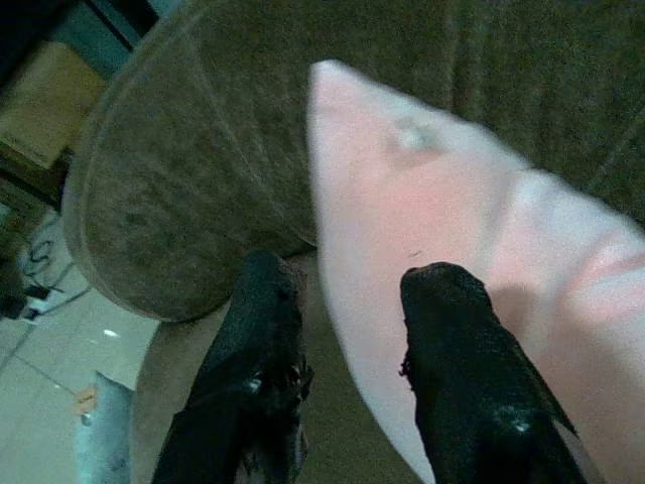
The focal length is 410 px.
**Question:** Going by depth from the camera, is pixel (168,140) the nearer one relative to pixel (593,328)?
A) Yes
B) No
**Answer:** B

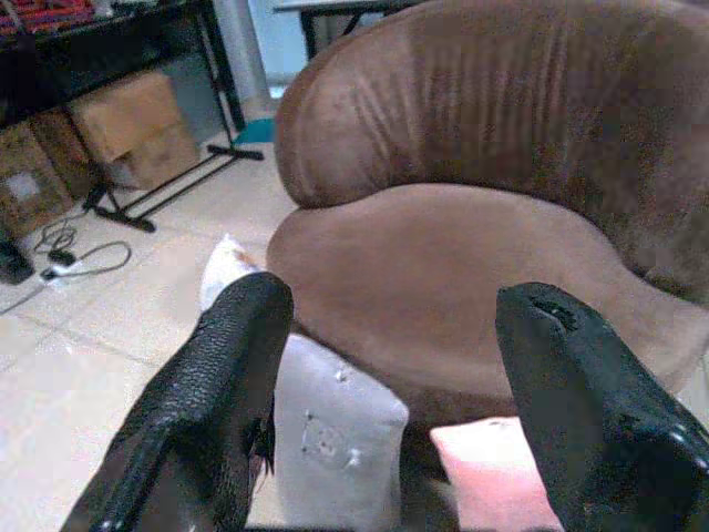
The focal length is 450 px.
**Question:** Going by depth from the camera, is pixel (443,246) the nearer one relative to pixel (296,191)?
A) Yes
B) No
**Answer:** A

